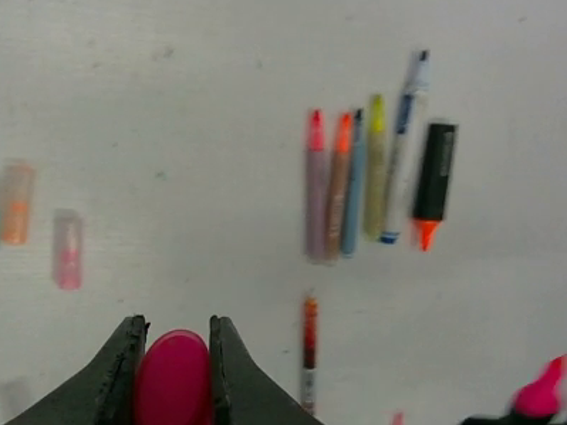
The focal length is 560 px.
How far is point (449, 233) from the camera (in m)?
0.46
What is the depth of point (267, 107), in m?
0.34
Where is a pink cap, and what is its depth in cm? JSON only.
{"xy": [172, 377], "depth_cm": 13.0}
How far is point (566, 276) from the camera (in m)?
0.58
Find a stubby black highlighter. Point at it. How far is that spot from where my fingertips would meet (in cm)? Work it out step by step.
Where the fingertips would meet: pixel (187, 327), depth ≈ 14.8 cm
Stubby black highlighter: pixel (441, 132), depth ≈ 40.7 cm
Forward = object depth − fingertip depth = 40.7 − 14.8 = 25.9 cm
Right of the fingertips ≈ 17.3 cm
Down from the fingertips ≈ -10.1 cm
Total distance = √(forward² + right² + down²) = √(25.9² + 17.3² + (-10.1)²) = 32.7 cm
